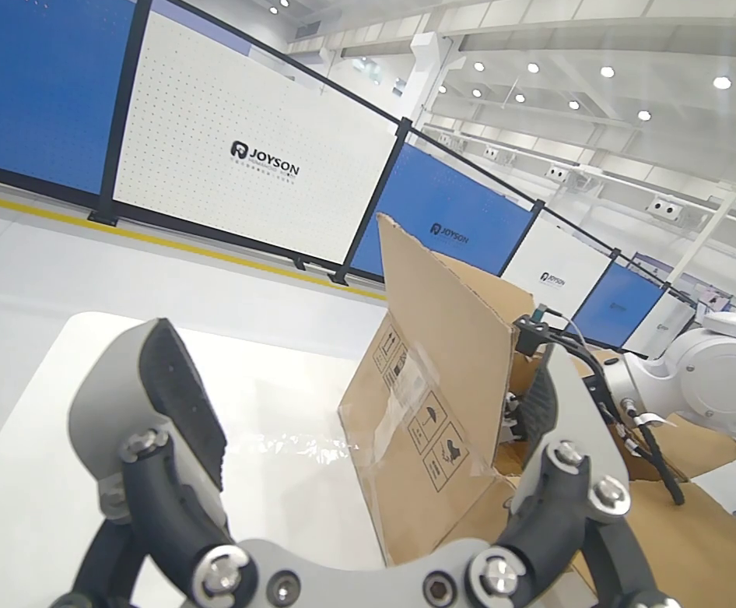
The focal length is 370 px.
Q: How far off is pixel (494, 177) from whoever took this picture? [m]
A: It's about 2.858 metres away.
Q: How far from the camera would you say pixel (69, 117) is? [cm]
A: Its depth is about 172.7 centimetres.
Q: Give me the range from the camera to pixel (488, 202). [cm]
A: Maybe 289.8 centimetres.
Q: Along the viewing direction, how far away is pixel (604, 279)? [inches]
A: 145.9 inches, roughly.
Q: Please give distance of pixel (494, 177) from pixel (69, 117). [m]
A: approx 2.632 metres
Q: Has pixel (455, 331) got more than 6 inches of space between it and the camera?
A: Yes.
